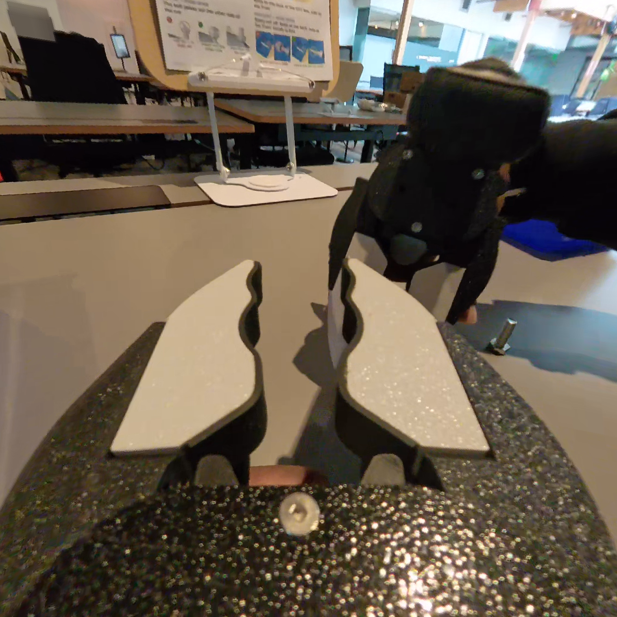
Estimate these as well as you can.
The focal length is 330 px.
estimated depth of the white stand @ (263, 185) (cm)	55.1
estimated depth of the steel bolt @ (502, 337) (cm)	27.0
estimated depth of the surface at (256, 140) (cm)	190.2
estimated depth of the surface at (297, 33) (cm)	51.7
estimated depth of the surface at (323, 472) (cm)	18.3
